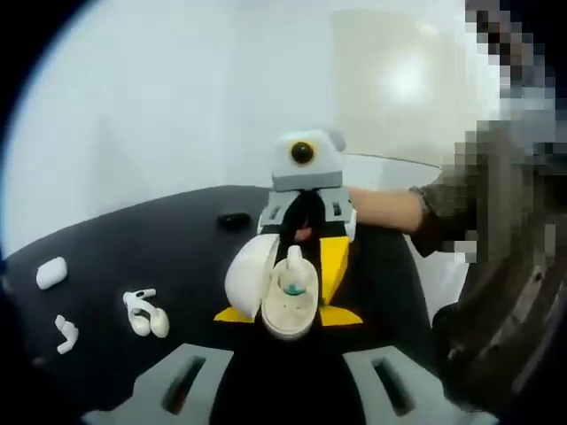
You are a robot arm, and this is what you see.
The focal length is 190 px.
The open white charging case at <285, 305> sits 88 mm from the camera.
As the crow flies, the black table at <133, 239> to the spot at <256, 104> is 681 mm.
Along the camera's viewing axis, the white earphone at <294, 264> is 106 mm out.
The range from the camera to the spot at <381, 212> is 273 mm.
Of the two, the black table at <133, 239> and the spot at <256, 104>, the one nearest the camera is the black table at <133, 239>.
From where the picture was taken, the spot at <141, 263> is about 157 mm away.
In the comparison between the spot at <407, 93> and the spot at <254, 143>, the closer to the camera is the spot at <407, 93>.
